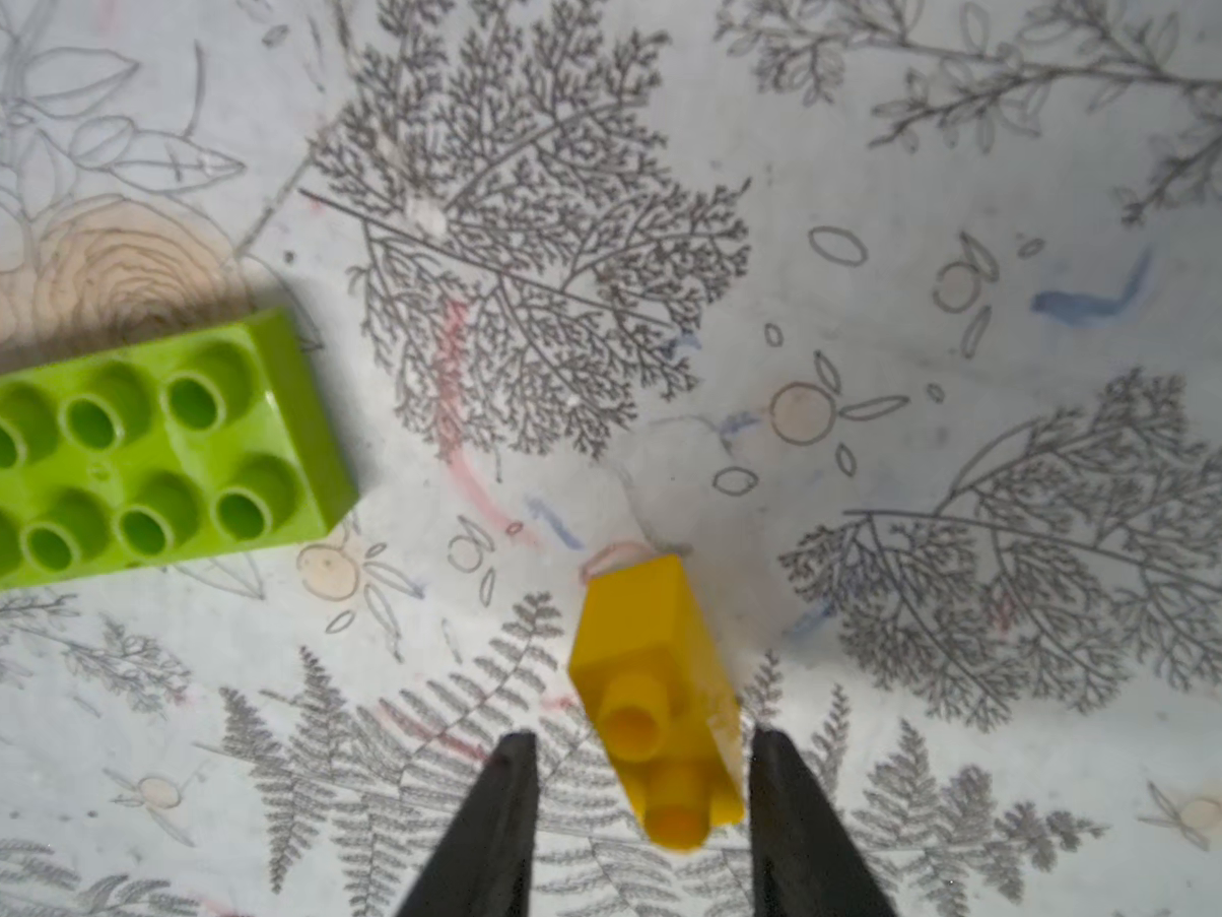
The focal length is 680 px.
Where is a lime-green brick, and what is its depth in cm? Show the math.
Location: (153, 453)
Edges: (86, 357), (136, 567)
Span in pixels = sqrt((136 - 86)^2 + (567 - 357)^2) = 216 px
Actual span ≈ 2.9 cm
Distance from the camera = focal length * actual span / span in pixels = 680 * 2.9 / 216 = 9.1 cm
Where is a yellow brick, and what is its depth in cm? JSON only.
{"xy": [647, 673], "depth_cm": 9.1}
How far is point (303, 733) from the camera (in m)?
0.127
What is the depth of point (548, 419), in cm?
10.2
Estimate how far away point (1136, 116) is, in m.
0.082
